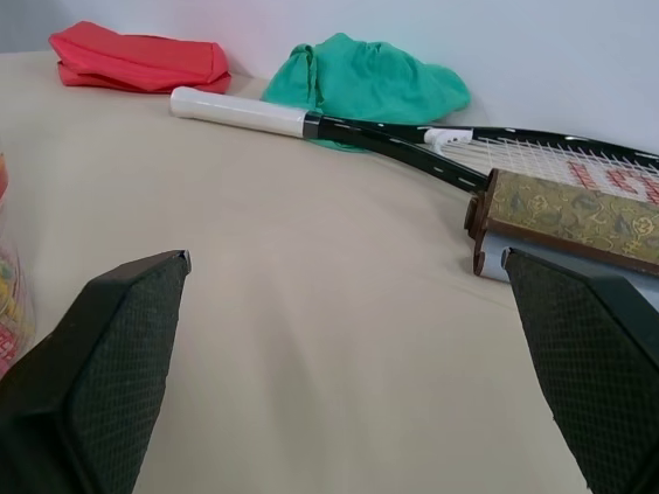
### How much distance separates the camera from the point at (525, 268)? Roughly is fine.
Roughly 0.10 m from the viewpoint.

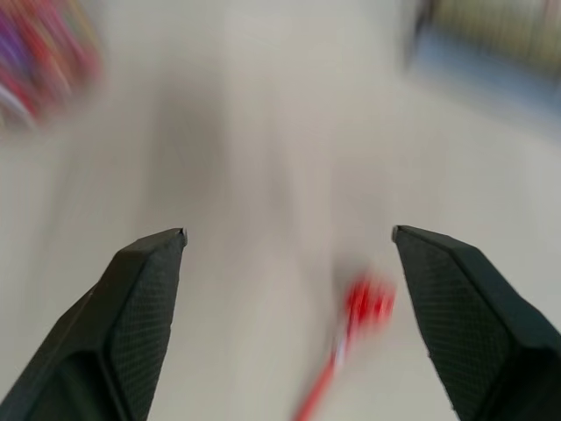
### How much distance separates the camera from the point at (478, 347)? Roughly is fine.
Roughly 0.06 m from the viewpoint.

